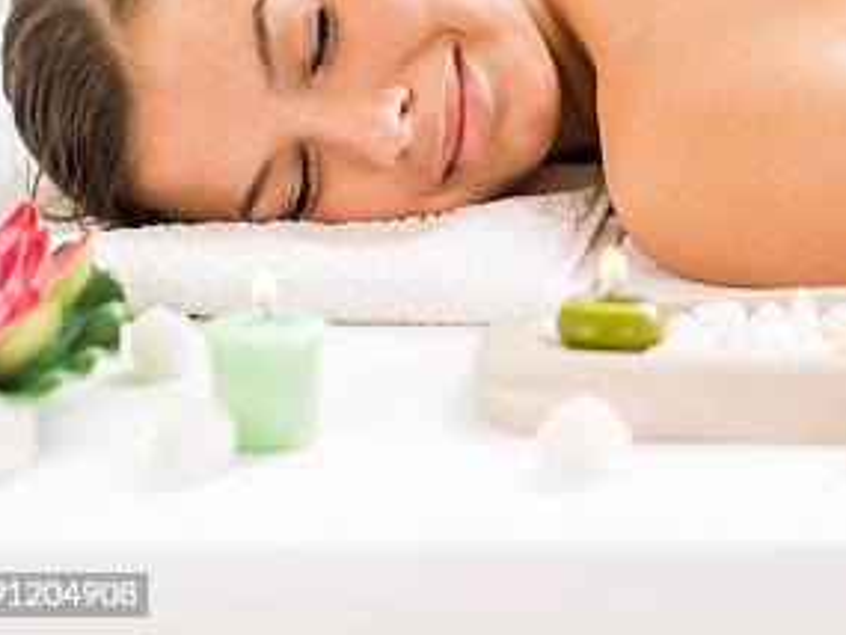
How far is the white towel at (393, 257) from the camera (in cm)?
177.9
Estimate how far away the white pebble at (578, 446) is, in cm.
153.4
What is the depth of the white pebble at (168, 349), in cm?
166.8
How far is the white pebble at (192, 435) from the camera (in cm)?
154.4
